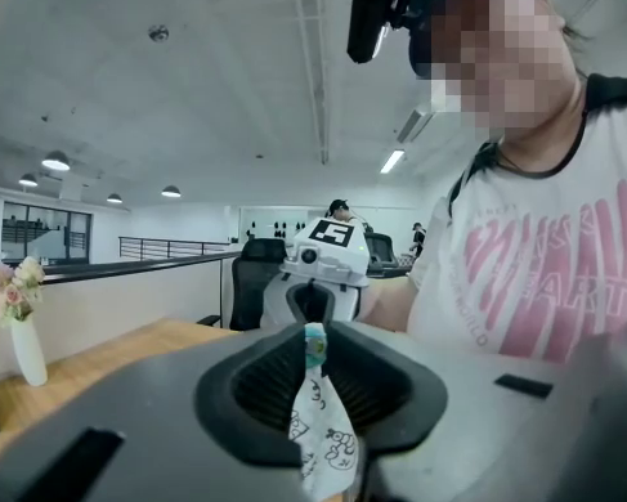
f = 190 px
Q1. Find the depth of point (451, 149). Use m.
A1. That's 3.40 m.

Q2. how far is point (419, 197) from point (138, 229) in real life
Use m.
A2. They're about 8.16 m apart.

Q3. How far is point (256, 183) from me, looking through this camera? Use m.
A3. Roughly 4.78 m.

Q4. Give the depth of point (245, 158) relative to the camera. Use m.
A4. Roughly 4.65 m from the viewpoint.

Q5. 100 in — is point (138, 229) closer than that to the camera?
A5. no

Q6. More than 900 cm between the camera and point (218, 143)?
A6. no

